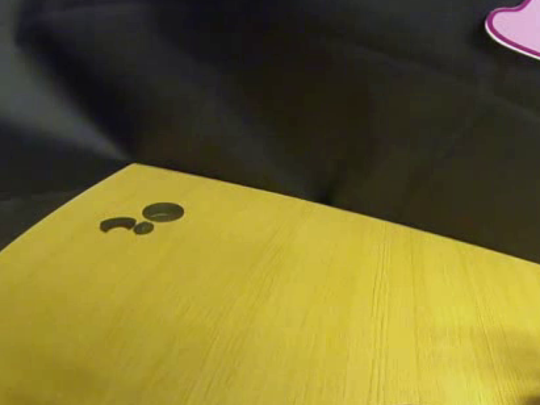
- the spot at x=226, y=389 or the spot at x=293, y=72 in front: the spot at x=226, y=389
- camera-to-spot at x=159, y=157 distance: 66.9 cm
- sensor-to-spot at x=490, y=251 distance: 59.2 cm
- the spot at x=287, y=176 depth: 64.1 cm
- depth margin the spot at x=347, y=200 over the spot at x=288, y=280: 20.6 cm
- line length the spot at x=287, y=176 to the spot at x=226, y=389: 41.2 cm
